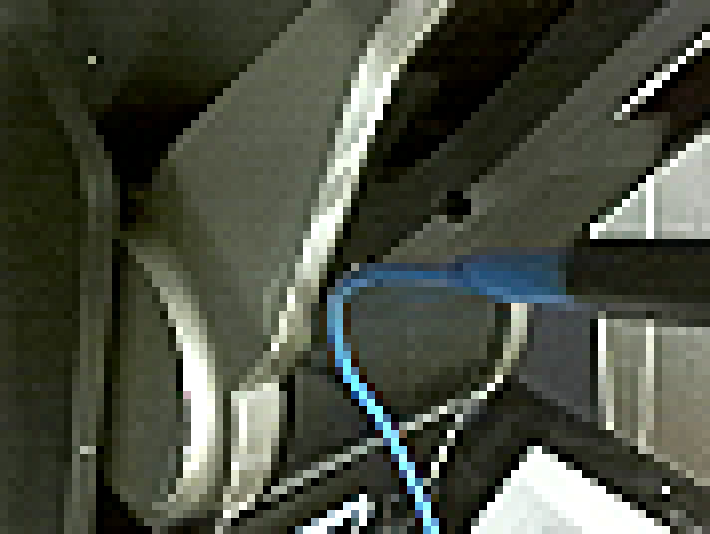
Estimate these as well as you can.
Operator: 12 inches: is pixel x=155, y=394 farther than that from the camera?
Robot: Nope
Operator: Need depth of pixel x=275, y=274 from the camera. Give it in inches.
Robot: ~8.2 inches
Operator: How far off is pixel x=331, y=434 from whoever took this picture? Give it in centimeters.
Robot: ~25.9 centimeters
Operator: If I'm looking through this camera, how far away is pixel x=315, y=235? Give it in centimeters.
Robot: ~20.1 centimeters
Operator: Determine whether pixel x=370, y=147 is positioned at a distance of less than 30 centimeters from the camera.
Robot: Yep
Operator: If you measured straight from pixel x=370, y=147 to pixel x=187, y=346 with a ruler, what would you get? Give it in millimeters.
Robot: ~83 millimeters
